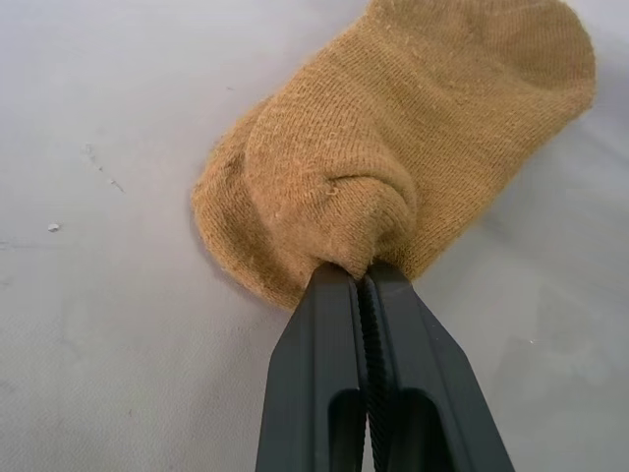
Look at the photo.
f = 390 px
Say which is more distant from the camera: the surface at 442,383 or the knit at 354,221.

The knit at 354,221.

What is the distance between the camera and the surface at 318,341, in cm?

6.5 cm.

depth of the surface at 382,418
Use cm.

6.4 cm.

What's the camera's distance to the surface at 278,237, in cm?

9.8 cm.

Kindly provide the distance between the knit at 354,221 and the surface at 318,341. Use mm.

28 mm.

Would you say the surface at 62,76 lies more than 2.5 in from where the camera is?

Yes.

